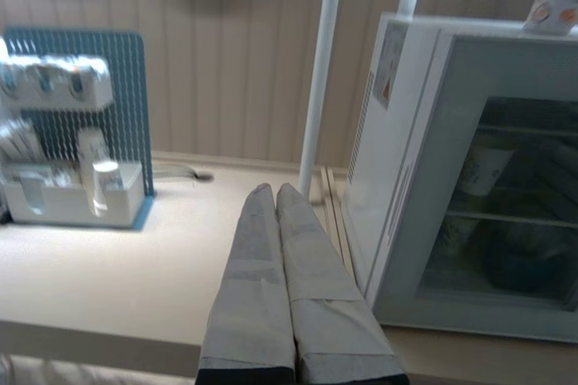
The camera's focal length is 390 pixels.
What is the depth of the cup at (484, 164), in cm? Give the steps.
Physical size ≈ 10.0 cm
Edge pixels: (472, 195), (497, 137)
Size in pixels = √((497 − 472)² + (195 − 137)²) = 63 px
Distance from the camera = focal length × physical size / size in pixels = 390 × 10.0 / 63 = 61.9 cm
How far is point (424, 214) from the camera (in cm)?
55.7
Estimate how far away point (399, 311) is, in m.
0.655
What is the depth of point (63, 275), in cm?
75.9
